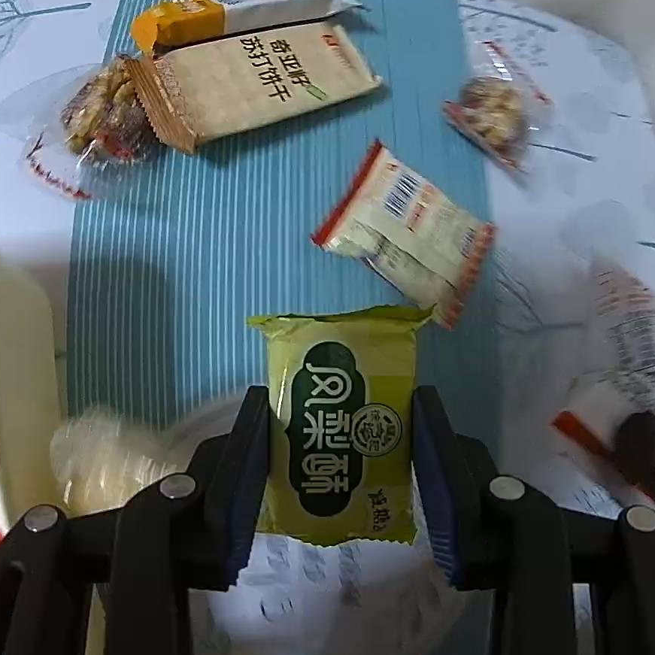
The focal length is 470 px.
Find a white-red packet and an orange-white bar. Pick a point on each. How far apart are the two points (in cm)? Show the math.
White-red packet: pixel (406, 234), depth: about 22.7 cm
Orange-white bar: pixel (241, 12), depth: about 20.5 cm
Gap in the image plane: about 14.1 cm
Depth gap = 22.7 - 20.5 = 2.2 cm
Total distance = sqrt(gap in the image plane^2 + depth gap^2) = sqrt(14.1^2 + 2.2^2) = 14.3 cm
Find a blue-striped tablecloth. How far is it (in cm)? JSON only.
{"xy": [218, 241], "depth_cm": 21.6}
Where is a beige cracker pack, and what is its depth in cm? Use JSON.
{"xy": [263, 83], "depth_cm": 21.2}
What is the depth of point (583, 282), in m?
0.27
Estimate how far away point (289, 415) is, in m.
0.11
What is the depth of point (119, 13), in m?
0.22
